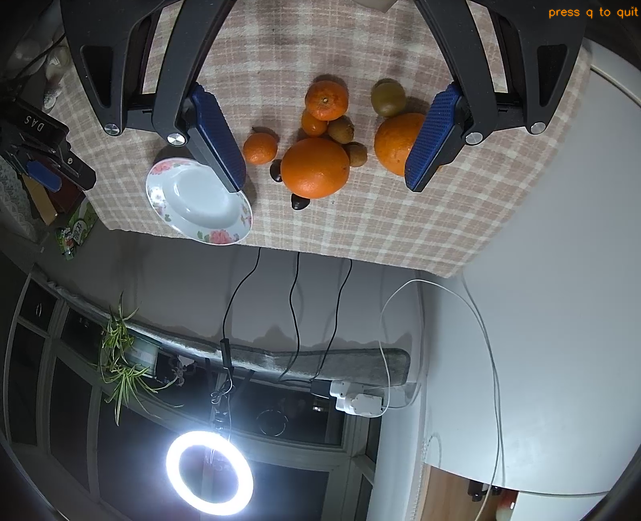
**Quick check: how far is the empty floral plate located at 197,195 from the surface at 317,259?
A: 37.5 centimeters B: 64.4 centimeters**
A

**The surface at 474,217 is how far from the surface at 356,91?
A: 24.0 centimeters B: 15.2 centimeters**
A

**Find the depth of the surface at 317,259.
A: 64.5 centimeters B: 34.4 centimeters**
A

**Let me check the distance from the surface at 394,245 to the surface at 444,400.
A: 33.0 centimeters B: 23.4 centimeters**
A

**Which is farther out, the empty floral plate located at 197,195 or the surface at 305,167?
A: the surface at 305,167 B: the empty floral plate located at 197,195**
B

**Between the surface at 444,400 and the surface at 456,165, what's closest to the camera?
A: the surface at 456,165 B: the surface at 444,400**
A

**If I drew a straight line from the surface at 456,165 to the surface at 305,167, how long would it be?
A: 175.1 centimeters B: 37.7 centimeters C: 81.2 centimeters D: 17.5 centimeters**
D

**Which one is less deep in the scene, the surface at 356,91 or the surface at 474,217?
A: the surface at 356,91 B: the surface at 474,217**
A

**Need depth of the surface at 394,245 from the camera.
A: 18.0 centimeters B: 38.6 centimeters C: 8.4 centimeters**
B

